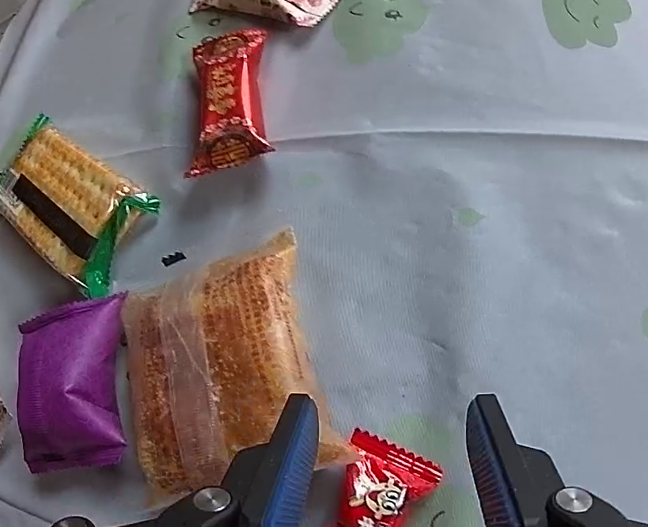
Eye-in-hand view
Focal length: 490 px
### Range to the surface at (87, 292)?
7 in

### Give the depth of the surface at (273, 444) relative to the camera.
4 in

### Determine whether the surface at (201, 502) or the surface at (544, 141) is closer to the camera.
the surface at (201, 502)

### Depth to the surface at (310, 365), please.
6 in

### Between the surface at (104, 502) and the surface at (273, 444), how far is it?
4 in

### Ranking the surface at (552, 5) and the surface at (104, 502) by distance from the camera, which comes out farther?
the surface at (552, 5)

